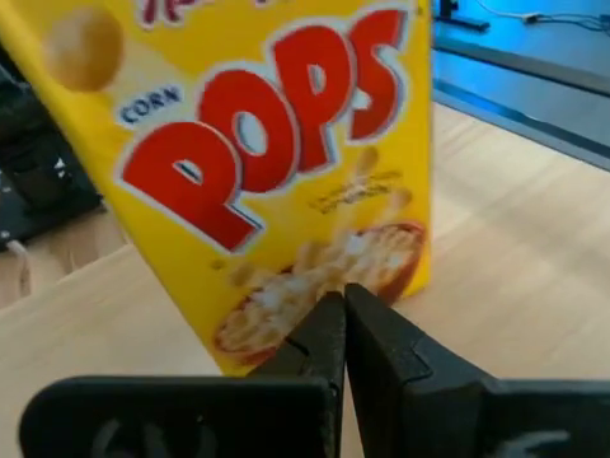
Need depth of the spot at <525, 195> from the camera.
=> 8 inches
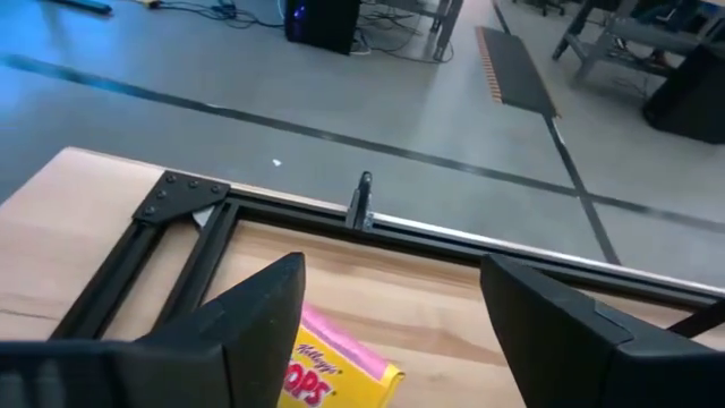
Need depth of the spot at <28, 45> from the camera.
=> 79 inches
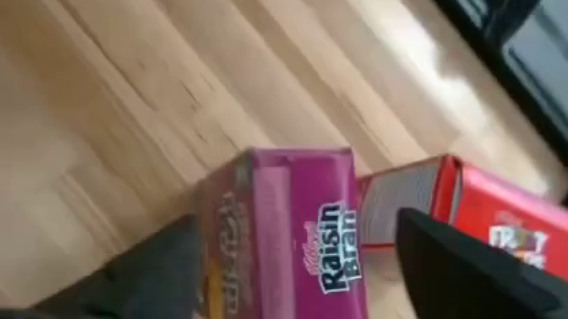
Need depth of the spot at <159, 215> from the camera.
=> 10 inches
